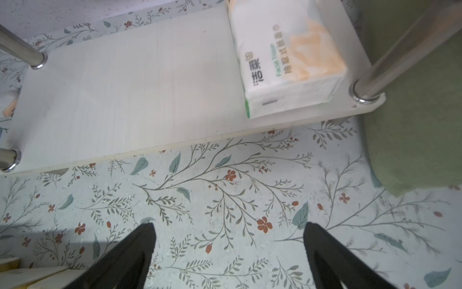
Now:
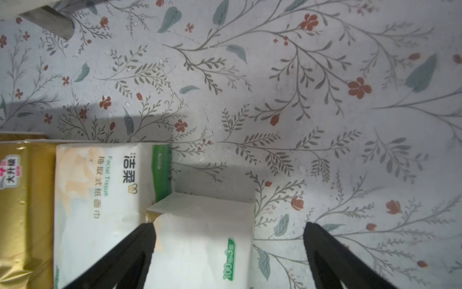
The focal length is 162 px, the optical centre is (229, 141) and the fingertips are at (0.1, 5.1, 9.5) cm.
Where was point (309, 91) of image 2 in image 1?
[232, 226]
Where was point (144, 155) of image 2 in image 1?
out of view
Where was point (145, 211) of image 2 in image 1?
out of view
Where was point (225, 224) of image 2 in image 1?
out of view
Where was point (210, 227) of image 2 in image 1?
out of view
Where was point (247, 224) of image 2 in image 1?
out of view
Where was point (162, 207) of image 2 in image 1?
out of view
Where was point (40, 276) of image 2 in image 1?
out of view
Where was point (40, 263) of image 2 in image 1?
out of view
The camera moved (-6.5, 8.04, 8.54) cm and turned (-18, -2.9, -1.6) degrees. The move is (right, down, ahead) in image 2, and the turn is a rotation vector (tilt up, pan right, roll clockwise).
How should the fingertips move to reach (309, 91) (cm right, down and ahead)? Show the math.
Same point in image 1: (232, 226)
Lens distortion: small, but non-square pixels can throw off triangulation
Depth by eye ≈ 15.9 cm
Right of the camera ≈ 7.9 cm
Down from the camera ≈ -4.6 cm
From the fingertips = (right, down, depth) − fingertips = (7.9, -4.6, 15.9) − (0.1, 5.1, 9.5) = (7.8, -9.7, 6.4) cm
Would the fingertips close on that exact spot? no
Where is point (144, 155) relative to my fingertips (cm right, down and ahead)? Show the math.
Same point in image 1: out of view, so can't triangulate
Depth by eye ≈ 14.1 cm
Right of the camera = (x − centre x) × depth ÷ focal length = (144 − 229) × 14.1 ÷ 162 = -7.4 cm
Down from the camera = (y − centre y) × depth ÷ focal length = (155 − 141) × 14.1 ÷ 162 = 1.2 cm
From the fingertips = (right, down, depth) − fingertips = (-7.4, 1.2, 14.1) − (0.1, 5.1, 9.5) = (-7.5, -3.9, 4.6) cm
Would the fingertips close on that exact spot? no
